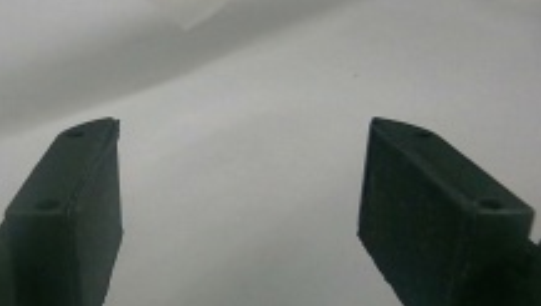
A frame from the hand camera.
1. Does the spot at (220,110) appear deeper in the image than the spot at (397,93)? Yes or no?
no
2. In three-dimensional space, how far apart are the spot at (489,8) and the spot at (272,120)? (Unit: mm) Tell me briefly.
Best guess: 230 mm.
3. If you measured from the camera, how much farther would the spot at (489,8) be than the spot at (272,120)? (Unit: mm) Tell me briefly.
About 153 mm further away.
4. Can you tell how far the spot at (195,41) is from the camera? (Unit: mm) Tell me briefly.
Close to 278 mm.
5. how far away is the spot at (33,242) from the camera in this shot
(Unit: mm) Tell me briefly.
Looks like 73 mm.
